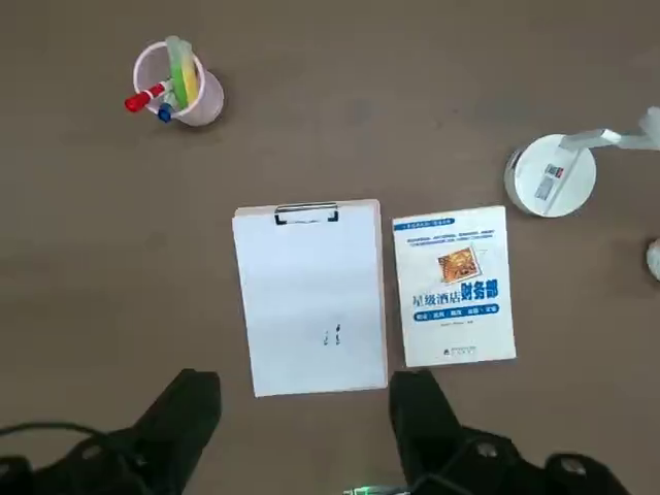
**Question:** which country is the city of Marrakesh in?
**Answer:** Morocco

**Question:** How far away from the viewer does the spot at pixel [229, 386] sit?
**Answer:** 660 mm

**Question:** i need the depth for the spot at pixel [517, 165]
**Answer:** 563 mm

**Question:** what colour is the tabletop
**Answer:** The tabletop is brown.

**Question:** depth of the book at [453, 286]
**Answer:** 613 mm

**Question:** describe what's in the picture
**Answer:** A top-down view of a brown surface with a clipboard holding white paper, a book with Chinese text on its cover, a pale pink cup of markers, and a white object with a round base, with black gripper parts along the bottom edge.

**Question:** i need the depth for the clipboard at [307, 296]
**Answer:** 628 mm

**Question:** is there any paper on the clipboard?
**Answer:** Yes, there's white paper on it.

